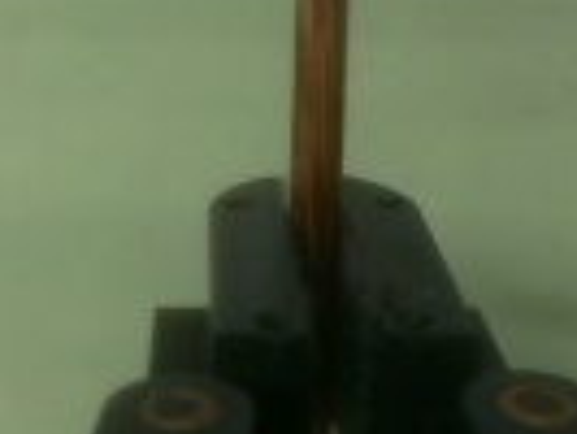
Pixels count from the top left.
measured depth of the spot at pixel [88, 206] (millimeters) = 168
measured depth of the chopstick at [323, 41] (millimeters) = 99
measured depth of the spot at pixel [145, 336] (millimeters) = 166
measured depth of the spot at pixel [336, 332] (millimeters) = 91
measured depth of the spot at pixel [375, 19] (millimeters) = 152
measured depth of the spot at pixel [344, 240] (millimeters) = 96
